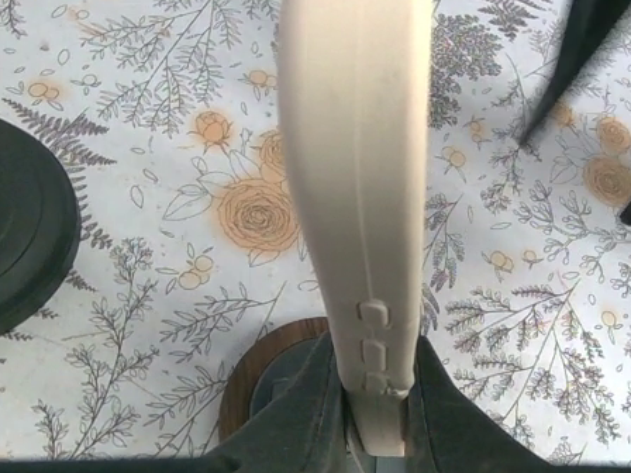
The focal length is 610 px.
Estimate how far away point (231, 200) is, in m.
0.30
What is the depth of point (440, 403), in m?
0.10
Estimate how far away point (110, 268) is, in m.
0.27
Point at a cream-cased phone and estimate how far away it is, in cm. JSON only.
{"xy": [354, 27], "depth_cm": 5.3}
